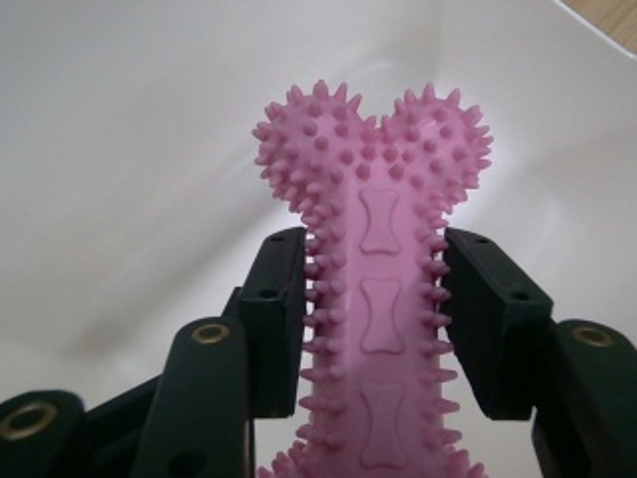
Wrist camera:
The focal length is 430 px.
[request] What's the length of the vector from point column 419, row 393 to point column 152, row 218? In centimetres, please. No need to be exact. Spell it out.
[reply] eighteen centimetres
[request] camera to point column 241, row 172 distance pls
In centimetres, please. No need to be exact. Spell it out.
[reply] twenty-three centimetres
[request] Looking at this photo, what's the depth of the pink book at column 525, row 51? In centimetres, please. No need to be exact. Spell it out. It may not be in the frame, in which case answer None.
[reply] None
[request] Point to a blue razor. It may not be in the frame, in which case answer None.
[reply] None
